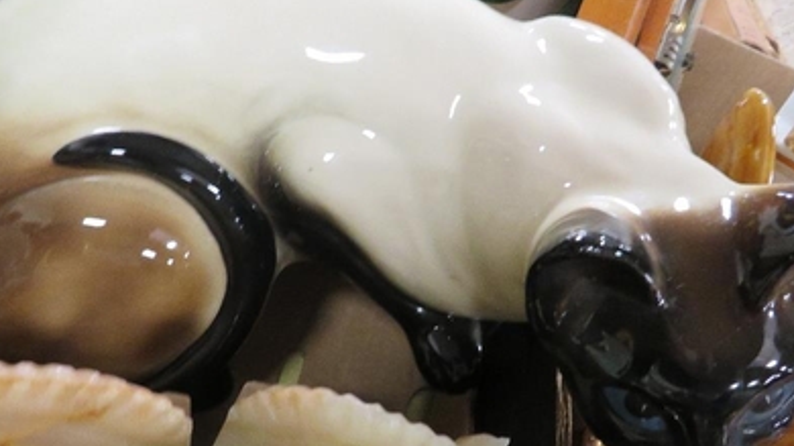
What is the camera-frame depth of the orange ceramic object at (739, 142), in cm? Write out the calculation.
Edges: (752, 87), (752, 184)
Actual size across the view: about 5.7 cm
Size in pixels = 184 - 87 = 97 px
Focal length: about 830 px
Depth = focal length * actual size / size in pixels = 830 * 5.7 / 97 = 48.8 cm
